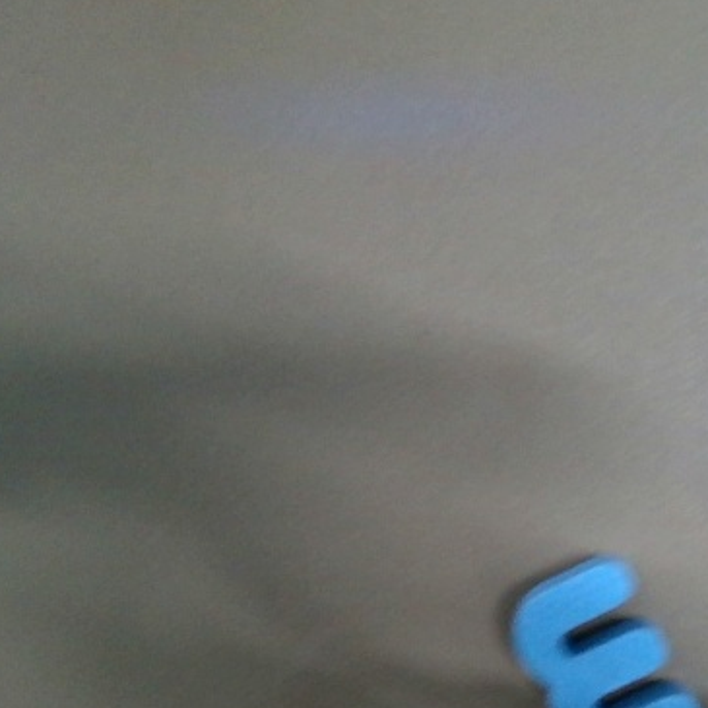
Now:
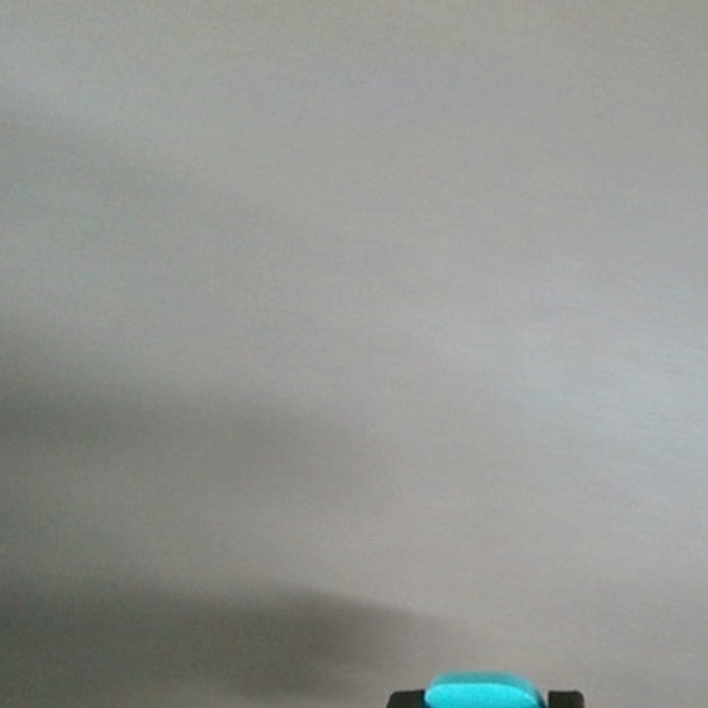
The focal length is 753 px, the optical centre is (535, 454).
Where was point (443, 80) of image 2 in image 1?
out of view
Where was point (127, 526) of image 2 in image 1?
out of view
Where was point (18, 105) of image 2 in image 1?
out of view
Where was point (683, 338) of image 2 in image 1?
out of view
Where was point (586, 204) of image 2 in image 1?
out of view
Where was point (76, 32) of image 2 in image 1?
out of view
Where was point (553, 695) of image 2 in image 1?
on the gripper
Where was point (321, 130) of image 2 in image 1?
out of view
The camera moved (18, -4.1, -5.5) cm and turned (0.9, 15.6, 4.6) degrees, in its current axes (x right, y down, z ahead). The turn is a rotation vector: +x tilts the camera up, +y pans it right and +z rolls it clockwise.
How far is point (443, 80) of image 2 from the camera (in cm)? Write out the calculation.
In image 1: out of view, so can't triangulate
Depth ≈ 22.5 cm
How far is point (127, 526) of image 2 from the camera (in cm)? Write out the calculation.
In image 1: out of view, so can't triangulate
Depth ≈ 21.3 cm
